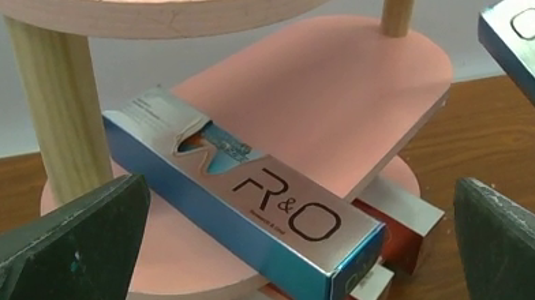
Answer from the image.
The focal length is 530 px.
Input: How much further along its pointing direction must the tool tip go to reach the level of the toothpaste box at (314, 244)? Reply in plain English.
Output: Moving straight along its axis, the tool tip reaches the level of the toothpaste box at (314, 244) after 0.044 meters.
